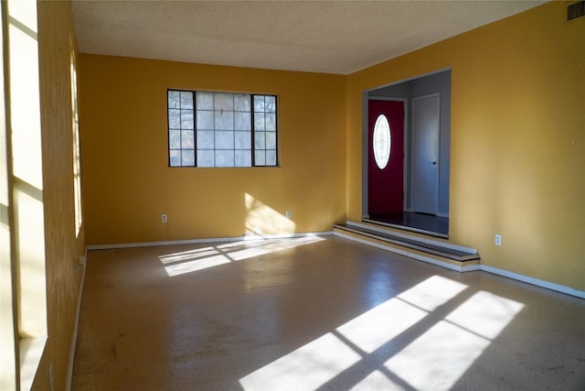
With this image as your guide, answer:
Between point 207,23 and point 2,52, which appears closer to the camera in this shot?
point 2,52

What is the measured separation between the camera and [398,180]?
8727mm

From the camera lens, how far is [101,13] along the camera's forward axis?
4.52 metres

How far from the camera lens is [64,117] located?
2986 mm

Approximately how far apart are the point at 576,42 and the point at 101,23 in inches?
181

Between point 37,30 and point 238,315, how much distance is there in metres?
2.44

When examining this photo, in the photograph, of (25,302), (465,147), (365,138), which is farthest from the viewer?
(365,138)

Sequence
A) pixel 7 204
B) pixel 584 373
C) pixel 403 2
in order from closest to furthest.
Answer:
1. pixel 7 204
2. pixel 584 373
3. pixel 403 2

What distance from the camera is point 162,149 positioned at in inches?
256

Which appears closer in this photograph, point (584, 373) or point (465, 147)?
point (584, 373)

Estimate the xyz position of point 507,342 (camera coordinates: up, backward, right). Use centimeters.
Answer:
(-96, -298, 140)

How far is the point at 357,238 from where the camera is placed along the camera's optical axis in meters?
6.93

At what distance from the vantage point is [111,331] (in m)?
3.23

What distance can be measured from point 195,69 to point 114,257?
287cm

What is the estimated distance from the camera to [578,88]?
402cm

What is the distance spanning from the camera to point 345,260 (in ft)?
18.3

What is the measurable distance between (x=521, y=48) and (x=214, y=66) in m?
4.09

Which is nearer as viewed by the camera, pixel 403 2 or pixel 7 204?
pixel 7 204

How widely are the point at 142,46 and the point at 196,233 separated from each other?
2683 millimetres

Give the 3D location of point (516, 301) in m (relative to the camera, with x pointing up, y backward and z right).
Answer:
(-0.89, -3.87, 1.89)

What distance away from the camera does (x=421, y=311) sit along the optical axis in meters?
3.62

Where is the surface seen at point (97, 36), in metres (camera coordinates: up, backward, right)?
(1.83, -5.26, -2.24)

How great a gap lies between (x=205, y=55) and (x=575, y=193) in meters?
4.66
